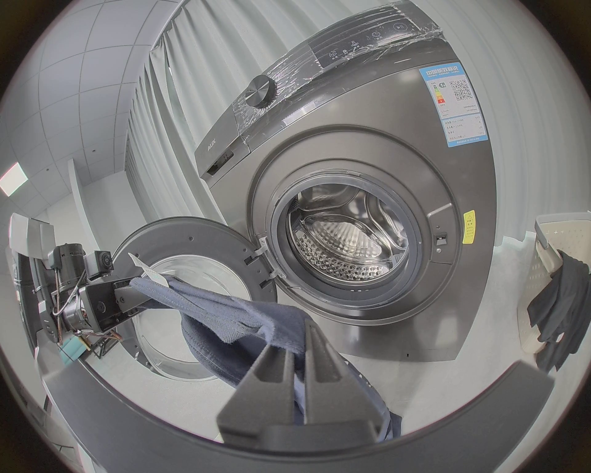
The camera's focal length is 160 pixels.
> How far do you reckon the spot at column 432, row 147 is from the spot at column 352, row 338? I need it in centimetres.
51.7
> The spot at column 274, row 135 further away than the spot at column 394, row 274? Answer yes or no.
No
> How much farther from the viewer is the spot at column 347, row 204 than the spot at column 352, row 338? I need it in centimetres.
12.6
> Say the depth of the spot at column 289, row 262. I need it in centimetres.
42.7
> Distance between the spot at column 289, row 262 and the spot at column 274, row 135 please
I need it in centimetres.
30.4
> At what distance from the camera does the spot at column 432, row 147 appear? I need it in centimetres.
15.6
